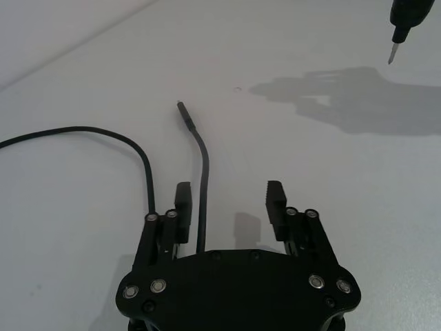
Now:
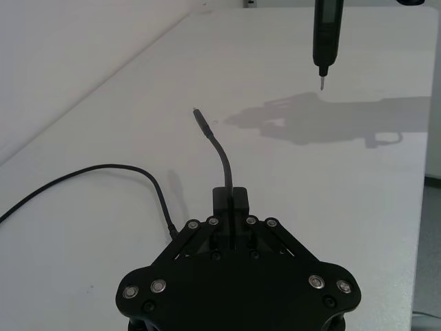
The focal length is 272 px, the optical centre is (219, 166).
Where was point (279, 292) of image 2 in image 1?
on the gripper
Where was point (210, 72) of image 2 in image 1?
[239, 31]
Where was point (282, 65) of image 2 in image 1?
[332, 32]
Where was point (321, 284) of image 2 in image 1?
on the gripper
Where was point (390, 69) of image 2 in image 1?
out of view
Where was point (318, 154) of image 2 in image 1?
[374, 149]
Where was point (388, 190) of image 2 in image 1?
out of view
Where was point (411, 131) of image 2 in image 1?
out of view
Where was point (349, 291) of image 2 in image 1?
on the gripper
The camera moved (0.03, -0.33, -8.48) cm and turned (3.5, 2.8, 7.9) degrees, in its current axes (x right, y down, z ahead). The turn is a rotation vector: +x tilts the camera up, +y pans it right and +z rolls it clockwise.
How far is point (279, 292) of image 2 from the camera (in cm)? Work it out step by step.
Same point in image 1: it moves with the camera, so can't triangulate
Estimated depth: about 9.9 cm
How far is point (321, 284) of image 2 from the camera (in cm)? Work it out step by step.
Same point in image 1: it moves with the camera, so can't triangulate
Estimated depth: about 10.2 cm
